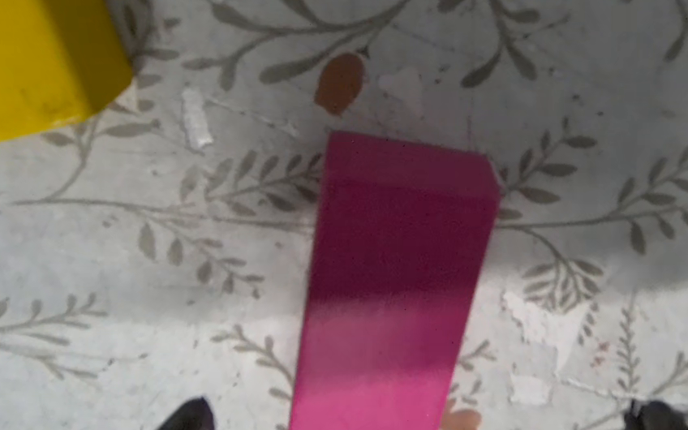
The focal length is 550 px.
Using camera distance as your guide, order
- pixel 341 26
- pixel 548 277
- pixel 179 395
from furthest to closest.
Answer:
pixel 179 395 > pixel 548 277 > pixel 341 26

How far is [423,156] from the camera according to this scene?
0.313 feet

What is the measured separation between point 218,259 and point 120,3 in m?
0.05

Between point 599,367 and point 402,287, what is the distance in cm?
5.7

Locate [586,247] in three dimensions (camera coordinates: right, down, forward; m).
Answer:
(0.049, 0.006, 0.107)

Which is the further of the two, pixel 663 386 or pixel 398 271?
pixel 663 386

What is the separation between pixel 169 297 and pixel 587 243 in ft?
0.28

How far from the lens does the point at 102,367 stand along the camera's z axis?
0.13 m

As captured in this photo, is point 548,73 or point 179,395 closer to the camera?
point 548,73

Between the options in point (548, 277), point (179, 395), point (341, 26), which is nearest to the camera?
point (341, 26)

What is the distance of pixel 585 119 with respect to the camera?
9.3 centimetres

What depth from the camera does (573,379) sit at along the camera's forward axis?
124 mm

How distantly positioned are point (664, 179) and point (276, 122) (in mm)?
74

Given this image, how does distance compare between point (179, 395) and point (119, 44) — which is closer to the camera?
point (119, 44)

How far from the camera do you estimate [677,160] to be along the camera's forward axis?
0.10m

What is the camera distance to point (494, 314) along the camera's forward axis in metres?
0.12

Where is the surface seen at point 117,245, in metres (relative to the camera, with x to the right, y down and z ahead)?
(-0.042, 0.004, 0.115)

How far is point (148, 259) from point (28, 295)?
2.5 cm

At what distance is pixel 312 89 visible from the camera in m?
0.10

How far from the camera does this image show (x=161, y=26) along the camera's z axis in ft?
0.30

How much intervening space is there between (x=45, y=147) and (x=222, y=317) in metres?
0.04

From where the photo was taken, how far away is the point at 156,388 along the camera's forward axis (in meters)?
0.13

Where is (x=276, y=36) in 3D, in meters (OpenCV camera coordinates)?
(-0.011, -0.028, 0.091)
